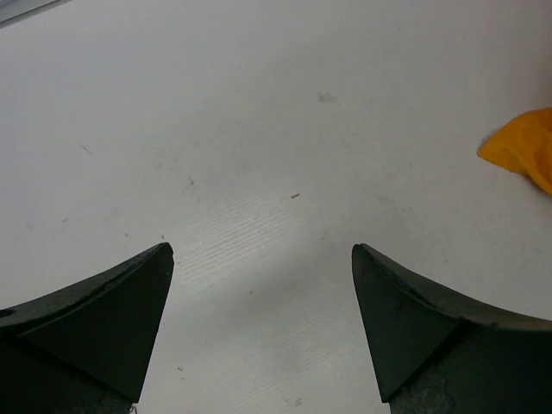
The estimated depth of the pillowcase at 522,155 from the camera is 40.1 centimeters.
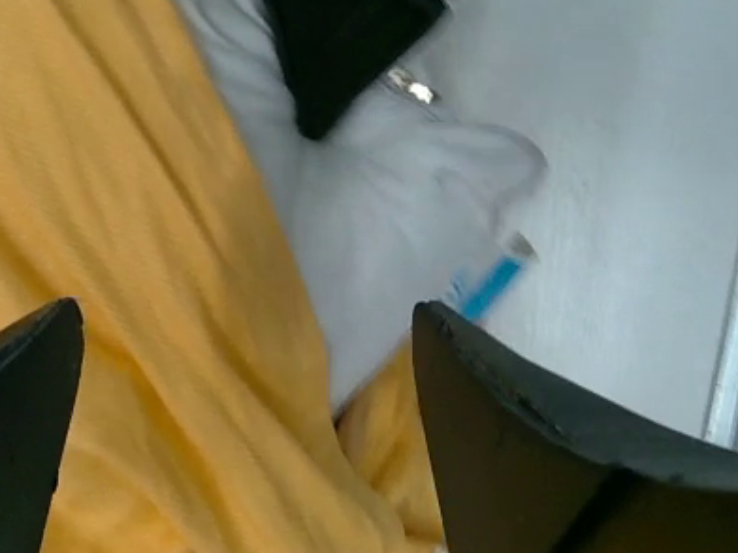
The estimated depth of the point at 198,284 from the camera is 25.9 centimeters.
